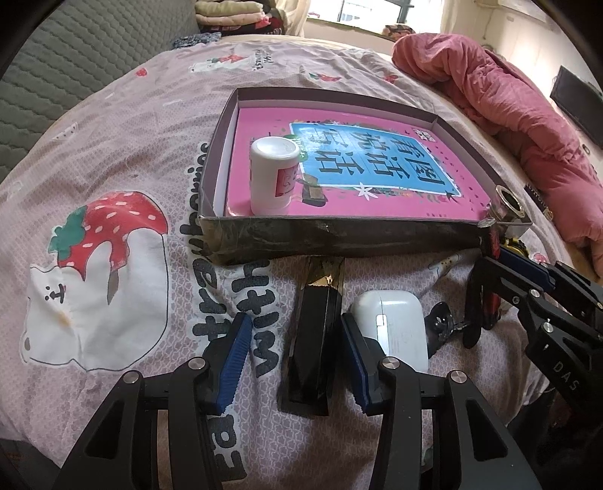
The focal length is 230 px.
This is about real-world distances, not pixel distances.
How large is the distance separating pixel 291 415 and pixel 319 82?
1.581 feet

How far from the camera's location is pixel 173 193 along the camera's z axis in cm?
15.4

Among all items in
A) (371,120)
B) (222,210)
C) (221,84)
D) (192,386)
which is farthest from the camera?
(221,84)

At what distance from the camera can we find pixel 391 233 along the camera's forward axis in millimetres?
128

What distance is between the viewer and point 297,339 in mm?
105

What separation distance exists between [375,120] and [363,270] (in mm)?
240

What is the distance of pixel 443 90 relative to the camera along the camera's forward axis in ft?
2.09

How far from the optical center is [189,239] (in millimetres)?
132

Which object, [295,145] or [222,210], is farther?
[222,210]

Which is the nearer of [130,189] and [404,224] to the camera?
[404,224]

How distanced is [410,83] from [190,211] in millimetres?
621

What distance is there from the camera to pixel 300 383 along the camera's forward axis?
9.4 cm

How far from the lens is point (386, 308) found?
0.11 metres

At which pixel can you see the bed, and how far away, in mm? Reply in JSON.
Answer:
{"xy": [124, 124], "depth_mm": 202}

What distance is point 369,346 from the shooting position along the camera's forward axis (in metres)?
0.09

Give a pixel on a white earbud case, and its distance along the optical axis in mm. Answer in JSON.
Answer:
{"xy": [392, 324], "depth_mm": 109}

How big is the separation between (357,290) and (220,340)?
8.1cm

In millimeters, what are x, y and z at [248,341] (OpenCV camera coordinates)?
(-24, 40, 105)

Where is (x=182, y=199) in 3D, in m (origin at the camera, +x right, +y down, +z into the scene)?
(-0.085, -0.043, 0.152)
